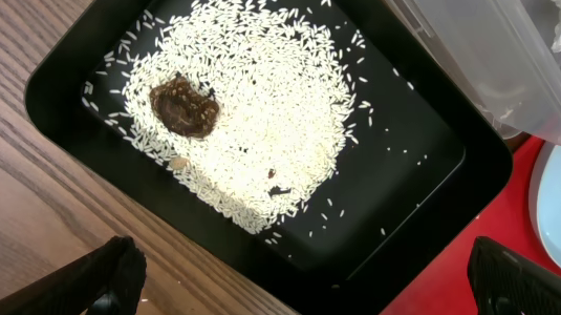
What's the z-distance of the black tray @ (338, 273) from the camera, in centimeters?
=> approximately 29 centimetres
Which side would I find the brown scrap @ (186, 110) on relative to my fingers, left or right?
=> left
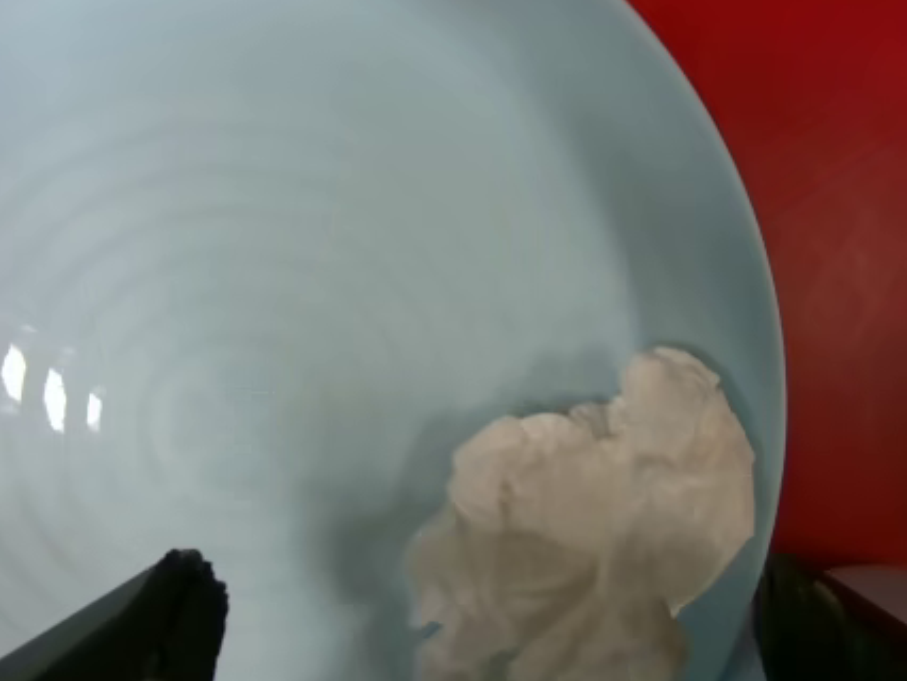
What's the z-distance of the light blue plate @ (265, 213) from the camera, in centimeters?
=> approximately 12 centimetres
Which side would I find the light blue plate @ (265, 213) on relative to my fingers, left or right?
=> left
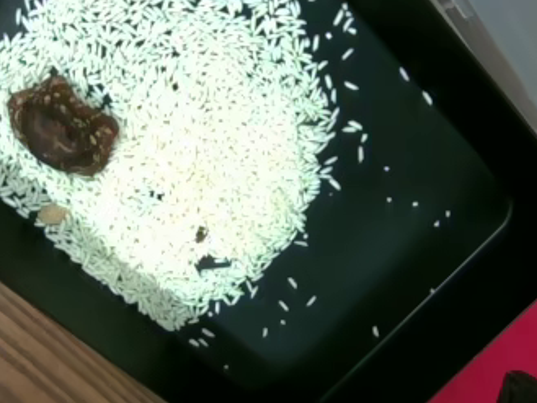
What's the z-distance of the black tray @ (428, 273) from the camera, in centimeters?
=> approximately 27 centimetres
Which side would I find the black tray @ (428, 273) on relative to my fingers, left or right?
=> right
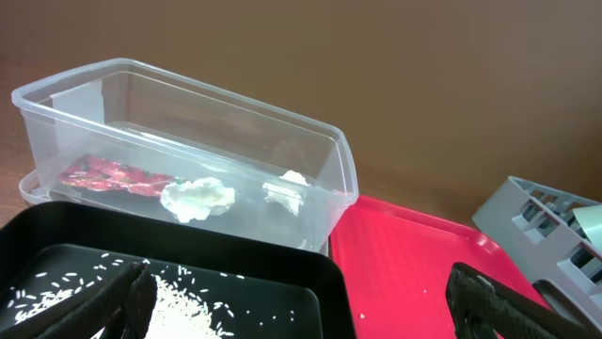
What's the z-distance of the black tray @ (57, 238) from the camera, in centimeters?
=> approximately 26 centimetres
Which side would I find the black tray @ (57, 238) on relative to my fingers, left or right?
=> left
